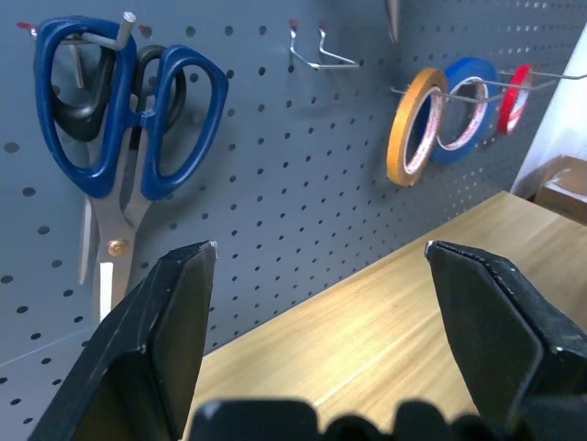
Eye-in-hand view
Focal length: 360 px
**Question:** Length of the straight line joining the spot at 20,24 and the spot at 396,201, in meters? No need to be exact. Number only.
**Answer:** 0.37

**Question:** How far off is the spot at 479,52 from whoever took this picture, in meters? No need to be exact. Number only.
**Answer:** 0.39

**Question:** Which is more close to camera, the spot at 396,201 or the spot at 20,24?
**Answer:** spot at 20,24

